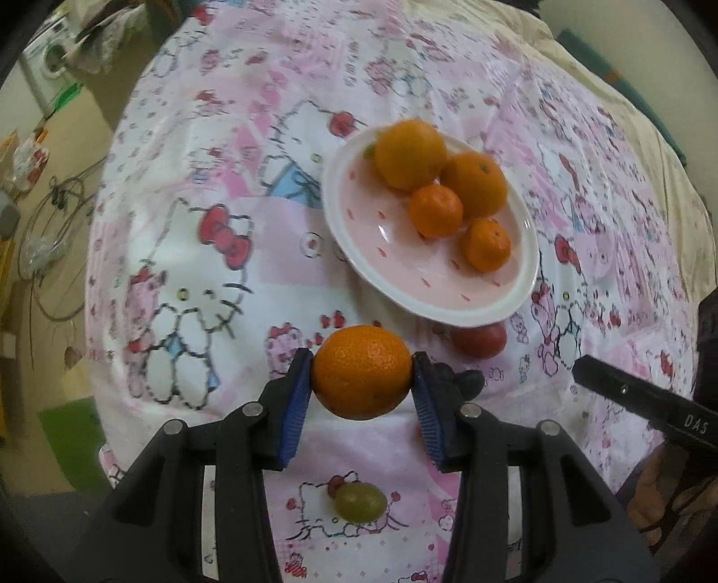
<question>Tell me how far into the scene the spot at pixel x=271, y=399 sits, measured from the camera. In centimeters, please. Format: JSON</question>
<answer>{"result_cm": 8.3}</answer>
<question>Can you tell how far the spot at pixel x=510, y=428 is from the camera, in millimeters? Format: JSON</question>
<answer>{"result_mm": 68}</answer>
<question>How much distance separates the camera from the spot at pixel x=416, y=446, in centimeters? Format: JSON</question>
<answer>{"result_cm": 16.6}</answer>
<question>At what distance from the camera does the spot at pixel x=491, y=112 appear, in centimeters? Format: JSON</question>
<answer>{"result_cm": 27.9}</answer>
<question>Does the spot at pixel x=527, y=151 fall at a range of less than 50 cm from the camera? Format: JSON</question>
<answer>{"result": true}</answer>
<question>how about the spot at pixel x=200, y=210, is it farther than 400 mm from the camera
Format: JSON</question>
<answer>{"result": false}</answer>
